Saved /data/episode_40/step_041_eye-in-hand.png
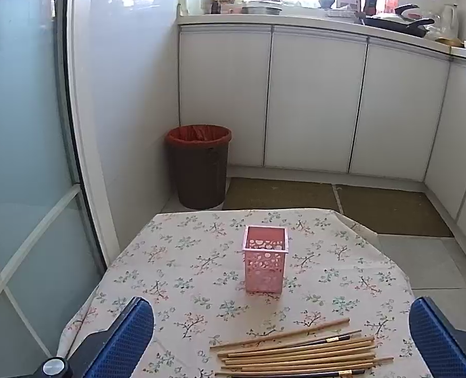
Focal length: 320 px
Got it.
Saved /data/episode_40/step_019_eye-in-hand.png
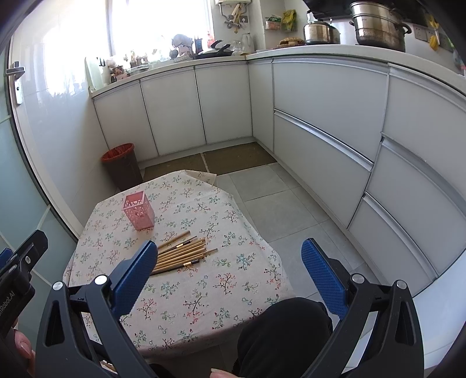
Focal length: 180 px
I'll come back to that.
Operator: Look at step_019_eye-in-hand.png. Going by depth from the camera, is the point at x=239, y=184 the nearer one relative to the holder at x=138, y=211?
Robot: Nope
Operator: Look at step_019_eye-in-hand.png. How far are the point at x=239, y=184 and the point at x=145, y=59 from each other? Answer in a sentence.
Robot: It comes to 1569 millimetres.
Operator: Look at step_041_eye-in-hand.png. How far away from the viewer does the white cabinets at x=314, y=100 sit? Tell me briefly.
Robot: Somewhere near 1289 millimetres.
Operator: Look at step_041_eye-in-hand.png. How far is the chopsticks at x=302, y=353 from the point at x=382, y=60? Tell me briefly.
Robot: Just about 1200 millimetres.
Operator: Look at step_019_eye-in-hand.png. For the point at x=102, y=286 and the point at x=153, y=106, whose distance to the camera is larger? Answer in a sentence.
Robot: It's the point at x=153, y=106.
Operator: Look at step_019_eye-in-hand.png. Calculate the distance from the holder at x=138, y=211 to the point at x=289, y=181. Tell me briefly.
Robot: Roughly 880 millimetres in a straight line.
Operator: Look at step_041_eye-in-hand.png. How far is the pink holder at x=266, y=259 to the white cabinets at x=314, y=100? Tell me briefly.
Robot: Roughly 967 millimetres.
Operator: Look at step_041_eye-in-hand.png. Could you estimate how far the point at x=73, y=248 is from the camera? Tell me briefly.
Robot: Close to 531 millimetres.
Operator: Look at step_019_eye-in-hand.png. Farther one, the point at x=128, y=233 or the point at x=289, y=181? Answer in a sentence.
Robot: The point at x=289, y=181, it's more distant.
